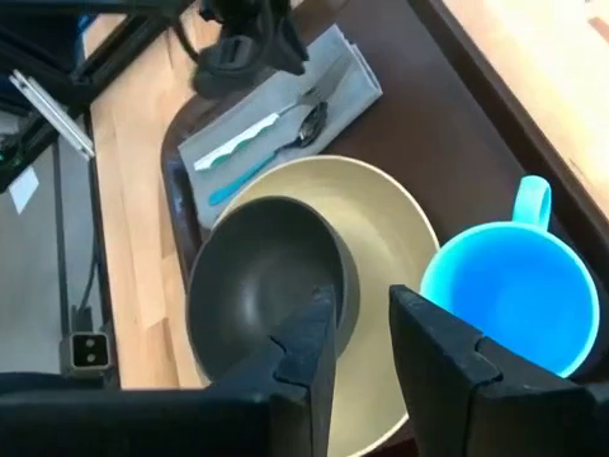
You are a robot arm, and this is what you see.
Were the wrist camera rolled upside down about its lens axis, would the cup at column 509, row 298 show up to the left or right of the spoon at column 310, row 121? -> left
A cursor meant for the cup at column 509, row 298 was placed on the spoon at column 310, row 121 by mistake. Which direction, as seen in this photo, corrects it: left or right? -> right
